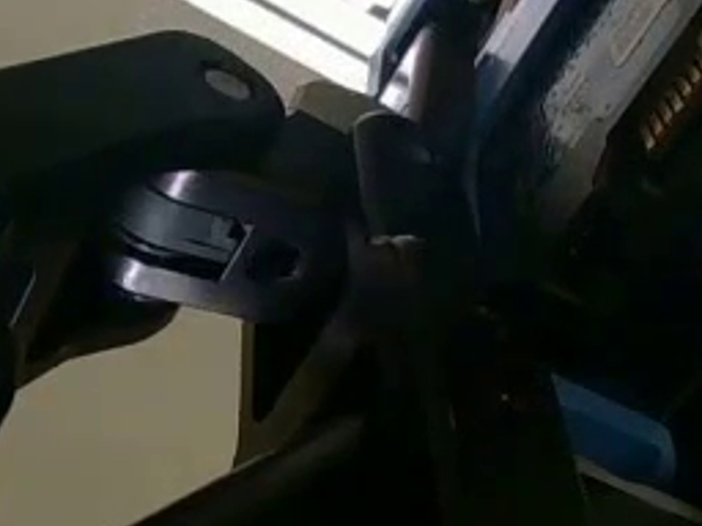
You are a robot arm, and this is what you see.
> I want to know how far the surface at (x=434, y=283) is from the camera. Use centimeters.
Its depth is about 9.3 centimeters.
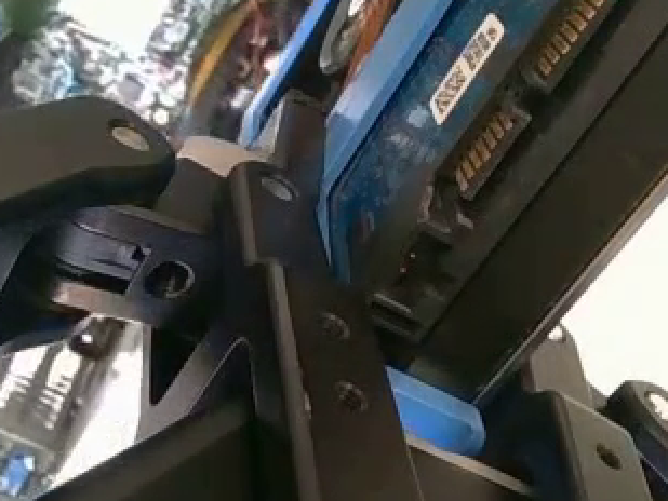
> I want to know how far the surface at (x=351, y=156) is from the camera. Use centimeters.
Its depth is about 13.0 centimeters.
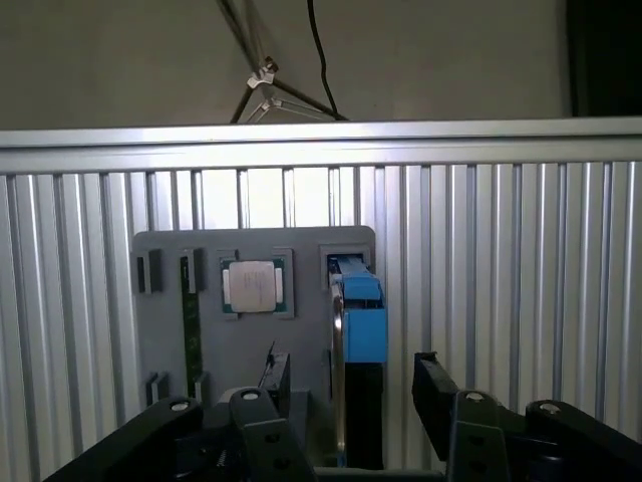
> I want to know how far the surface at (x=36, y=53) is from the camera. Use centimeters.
Its depth is about 111.2 centimeters.
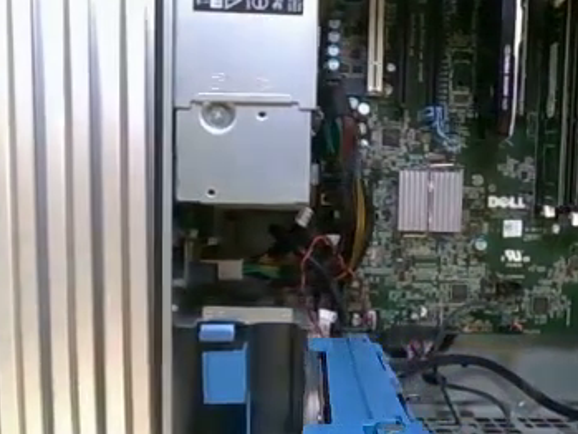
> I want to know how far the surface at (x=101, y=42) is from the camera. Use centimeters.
Its depth is about 48.2 centimeters.
